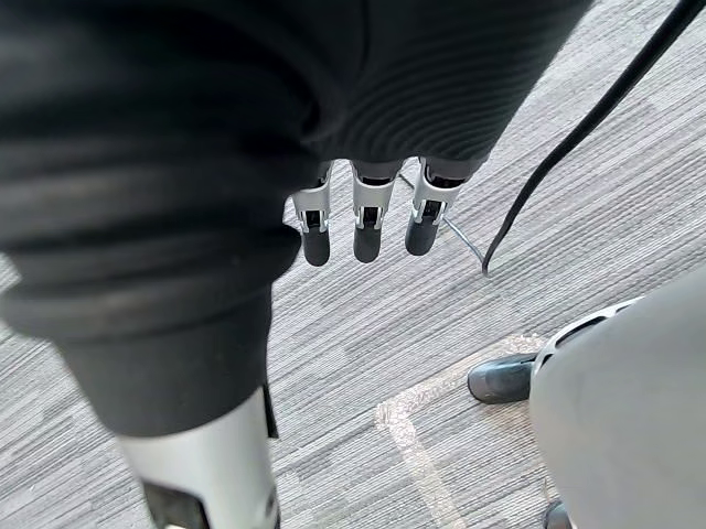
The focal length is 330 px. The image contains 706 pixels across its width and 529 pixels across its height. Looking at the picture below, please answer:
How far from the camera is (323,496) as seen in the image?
561 millimetres

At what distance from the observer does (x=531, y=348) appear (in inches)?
19.91

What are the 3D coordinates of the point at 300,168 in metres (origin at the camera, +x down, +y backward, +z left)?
(-0.018, -0.056, 0.007)

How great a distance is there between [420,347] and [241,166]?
54.4 centimetres

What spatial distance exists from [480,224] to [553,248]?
0.114 m

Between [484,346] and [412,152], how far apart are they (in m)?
0.505

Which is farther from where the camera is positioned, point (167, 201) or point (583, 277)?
point (583, 277)

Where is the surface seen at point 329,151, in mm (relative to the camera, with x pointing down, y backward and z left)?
(-29, -76, 3)

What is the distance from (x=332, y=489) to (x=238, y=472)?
589 millimetres

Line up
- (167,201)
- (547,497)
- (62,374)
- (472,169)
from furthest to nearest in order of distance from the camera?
(62,374) > (547,497) > (472,169) > (167,201)

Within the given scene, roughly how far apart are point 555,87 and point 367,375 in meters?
0.583

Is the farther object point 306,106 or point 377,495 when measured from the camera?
point 377,495

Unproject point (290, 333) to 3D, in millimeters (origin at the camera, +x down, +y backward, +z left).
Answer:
(106, -628, 101)

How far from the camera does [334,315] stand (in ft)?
1.994

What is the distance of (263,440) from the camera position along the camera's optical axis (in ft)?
0.230

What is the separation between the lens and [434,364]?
21.38 inches

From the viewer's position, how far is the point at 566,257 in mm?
513

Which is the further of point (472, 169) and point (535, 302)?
point (535, 302)

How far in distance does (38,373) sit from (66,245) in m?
1.122

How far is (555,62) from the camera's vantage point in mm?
565

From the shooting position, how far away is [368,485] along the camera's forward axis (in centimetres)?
54.3

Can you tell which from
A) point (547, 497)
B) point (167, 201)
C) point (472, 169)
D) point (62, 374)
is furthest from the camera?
point (62, 374)

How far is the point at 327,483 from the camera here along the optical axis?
56.2 cm
